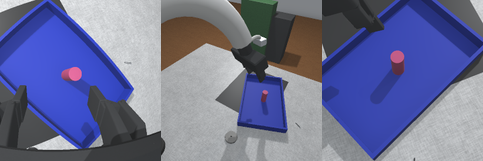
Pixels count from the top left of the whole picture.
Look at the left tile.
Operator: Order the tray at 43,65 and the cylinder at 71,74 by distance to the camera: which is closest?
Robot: The cylinder
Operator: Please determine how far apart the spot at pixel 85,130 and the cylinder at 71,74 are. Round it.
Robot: 6 in
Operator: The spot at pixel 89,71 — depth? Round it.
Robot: 12 in
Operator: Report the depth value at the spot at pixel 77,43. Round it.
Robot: 11 in
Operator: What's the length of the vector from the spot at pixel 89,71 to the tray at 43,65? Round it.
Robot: 4 in
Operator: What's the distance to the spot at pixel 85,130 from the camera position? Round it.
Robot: 12 in
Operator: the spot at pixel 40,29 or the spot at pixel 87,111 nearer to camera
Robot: The spot at pixel 40,29
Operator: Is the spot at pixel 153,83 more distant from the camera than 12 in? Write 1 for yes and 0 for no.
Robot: 1
